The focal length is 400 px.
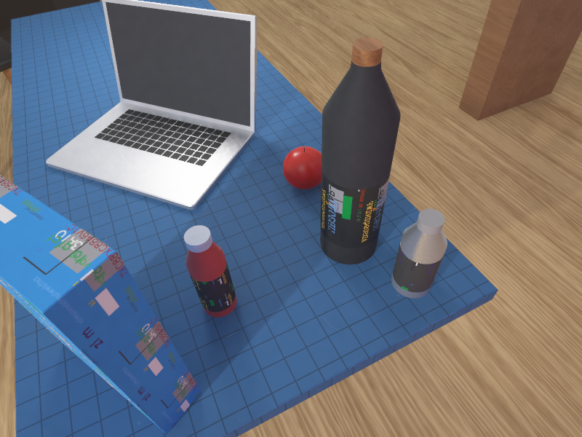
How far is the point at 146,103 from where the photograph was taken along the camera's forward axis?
88.5cm

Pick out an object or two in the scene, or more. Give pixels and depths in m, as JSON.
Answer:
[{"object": "box", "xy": [91, 305], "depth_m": 0.274}, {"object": "laptop", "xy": [171, 102], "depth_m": 0.857}, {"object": "bottle", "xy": [357, 156], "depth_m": 0.442}]

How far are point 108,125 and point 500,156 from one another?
153.4 centimetres

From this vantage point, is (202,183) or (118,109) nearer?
(202,183)

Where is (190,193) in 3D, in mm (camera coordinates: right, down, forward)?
(-177, -44, 695)

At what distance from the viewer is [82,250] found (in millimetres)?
274

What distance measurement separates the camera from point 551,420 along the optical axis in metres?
0.995

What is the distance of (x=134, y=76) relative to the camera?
0.862 meters

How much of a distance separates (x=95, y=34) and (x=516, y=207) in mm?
1557

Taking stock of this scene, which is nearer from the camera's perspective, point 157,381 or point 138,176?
point 157,381

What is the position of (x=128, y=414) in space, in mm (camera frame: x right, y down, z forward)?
(-191, 229, 464)

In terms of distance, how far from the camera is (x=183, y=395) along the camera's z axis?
0.444 meters

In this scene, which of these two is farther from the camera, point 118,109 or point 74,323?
point 118,109

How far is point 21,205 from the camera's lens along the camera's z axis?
0.308m

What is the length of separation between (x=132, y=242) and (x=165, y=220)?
2.50 inches

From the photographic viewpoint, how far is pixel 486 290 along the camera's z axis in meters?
0.553

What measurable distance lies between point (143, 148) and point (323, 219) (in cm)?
43.1

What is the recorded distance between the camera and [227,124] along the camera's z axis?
82.8cm
